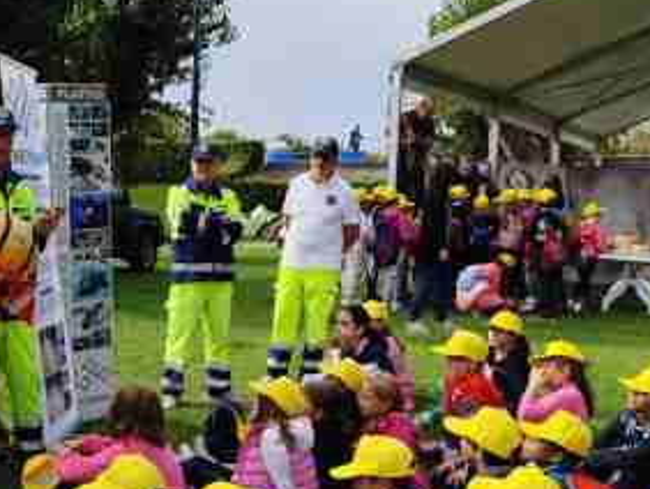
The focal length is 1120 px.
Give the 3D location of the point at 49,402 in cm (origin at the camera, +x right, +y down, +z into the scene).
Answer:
(-179, 103, 709)

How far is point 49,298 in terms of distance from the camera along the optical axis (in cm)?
714

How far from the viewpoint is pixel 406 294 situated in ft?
54.1

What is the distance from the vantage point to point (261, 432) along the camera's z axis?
572 centimetres

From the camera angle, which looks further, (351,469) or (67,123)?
(67,123)

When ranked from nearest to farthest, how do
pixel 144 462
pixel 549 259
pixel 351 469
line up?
1. pixel 144 462
2. pixel 351 469
3. pixel 549 259

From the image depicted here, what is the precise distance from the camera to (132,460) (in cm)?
359

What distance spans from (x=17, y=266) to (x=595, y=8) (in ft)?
39.9

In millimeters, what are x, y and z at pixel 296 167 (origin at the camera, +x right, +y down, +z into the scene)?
(-1348, -3355, 50093)

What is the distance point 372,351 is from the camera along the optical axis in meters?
7.60

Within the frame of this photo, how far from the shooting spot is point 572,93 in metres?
22.0

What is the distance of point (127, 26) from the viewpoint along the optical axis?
27.0m

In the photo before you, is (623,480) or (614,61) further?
(614,61)

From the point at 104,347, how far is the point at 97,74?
62.9 feet

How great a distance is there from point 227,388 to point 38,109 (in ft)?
9.13

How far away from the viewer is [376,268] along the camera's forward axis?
1448cm

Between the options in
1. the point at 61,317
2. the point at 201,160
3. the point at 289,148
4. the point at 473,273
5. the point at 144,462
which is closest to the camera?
the point at 144,462

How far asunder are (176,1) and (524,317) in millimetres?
14500

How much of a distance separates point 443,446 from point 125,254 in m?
14.7

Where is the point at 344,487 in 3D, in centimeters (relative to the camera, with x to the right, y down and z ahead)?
(11, 134, 613)

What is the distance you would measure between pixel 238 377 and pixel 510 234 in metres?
7.73

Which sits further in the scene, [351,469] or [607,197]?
[607,197]

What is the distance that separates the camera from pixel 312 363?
930cm
